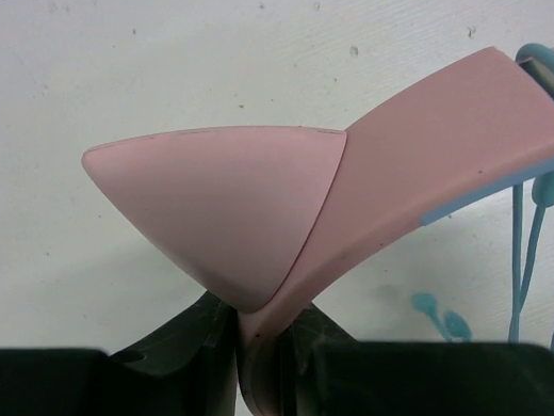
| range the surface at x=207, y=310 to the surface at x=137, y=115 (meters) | 0.28 |
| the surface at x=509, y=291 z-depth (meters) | 0.31 |
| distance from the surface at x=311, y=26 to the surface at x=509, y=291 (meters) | 0.26 |
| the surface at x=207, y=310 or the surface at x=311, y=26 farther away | surface at x=311, y=26 |
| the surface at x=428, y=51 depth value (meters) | 0.33 |
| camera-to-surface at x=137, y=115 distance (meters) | 0.34 |
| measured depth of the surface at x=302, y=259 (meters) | 0.08 |
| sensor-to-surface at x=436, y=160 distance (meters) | 0.07 |
